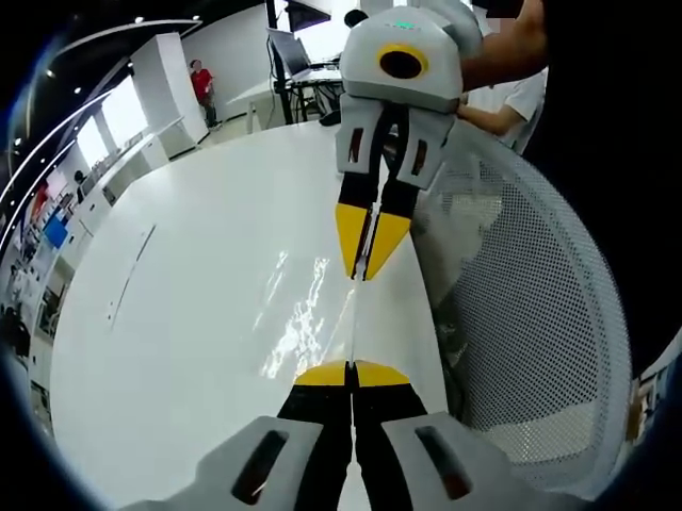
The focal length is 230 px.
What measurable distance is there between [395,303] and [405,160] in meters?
0.179

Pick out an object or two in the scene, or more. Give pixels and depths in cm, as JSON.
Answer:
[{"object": "white worktop", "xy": [180, 319], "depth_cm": 26.5}]

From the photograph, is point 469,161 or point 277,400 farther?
point 469,161

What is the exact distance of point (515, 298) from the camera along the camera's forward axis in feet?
0.576

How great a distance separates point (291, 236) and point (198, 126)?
177.63 inches

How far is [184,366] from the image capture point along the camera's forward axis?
0.220 m

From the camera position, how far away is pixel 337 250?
0.318 m

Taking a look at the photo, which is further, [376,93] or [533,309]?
[533,309]

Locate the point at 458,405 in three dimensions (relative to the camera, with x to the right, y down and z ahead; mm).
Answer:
(125, 165, 186)

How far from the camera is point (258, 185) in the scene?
1.469ft

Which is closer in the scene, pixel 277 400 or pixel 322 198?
pixel 277 400

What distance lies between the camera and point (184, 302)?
0.283 metres

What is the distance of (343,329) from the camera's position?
24.7 cm

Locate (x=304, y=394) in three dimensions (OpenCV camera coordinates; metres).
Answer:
(-0.016, 0.054, 0.074)

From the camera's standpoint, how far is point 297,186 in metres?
0.426

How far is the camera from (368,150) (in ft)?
0.418

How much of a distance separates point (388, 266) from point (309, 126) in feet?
1.960

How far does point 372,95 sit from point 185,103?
453.2cm
